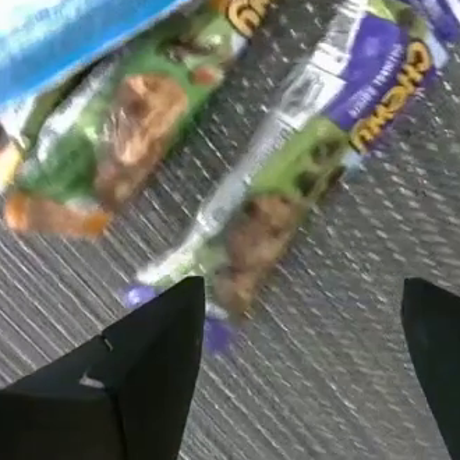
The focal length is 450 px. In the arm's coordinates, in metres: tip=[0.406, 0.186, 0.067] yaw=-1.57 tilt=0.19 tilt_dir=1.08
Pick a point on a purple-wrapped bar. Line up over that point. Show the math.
Purple-wrapped bar: pixel (329, 145)
Spot straight below the gripper: (316, 236)
Error right in the picture ≈ 0.005 m
Error up in the picture ≈ 0.034 m
Picture right, in the arm's axes = (cos(yaw), sin(yaw)) = (cos(-1.57), sin(-1.57)) = (0.001, -1.000)
Picture up, in the arm's axes = (-sin(yaw), cos(yaw)) = (1.000, 0.001)
Move = error right · picture right + error up · picture up = 0.005 · (0.001, -1.000) + 0.034 · (1.000, 0.001) = (0.034, -0.005) m
Target = tip + move = (0.406, 0.186) + (0.034, -0.005) = (0.440, 0.181) m
Length of the move = √(0.034² + (-0.005)²) = 0.034 m
Lined up already (within 0.02 m)? 0.034 ≥ 0.02, so no
